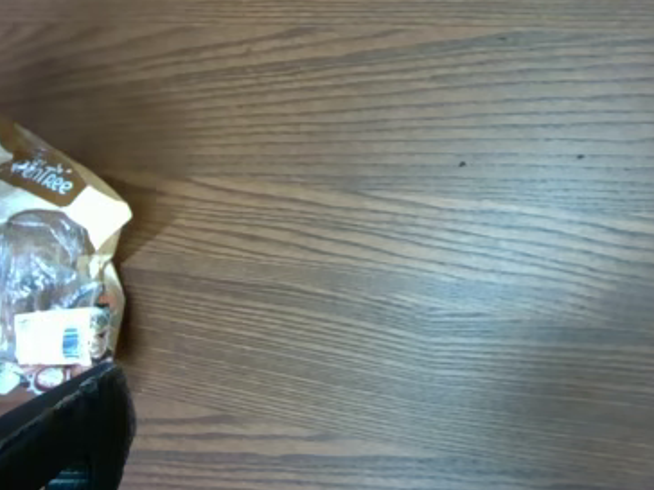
[INFO] the beige snack bag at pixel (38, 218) side relative to gripper (left/right): left
[INFO] the beige snack bag observed depth: 16.0 inches
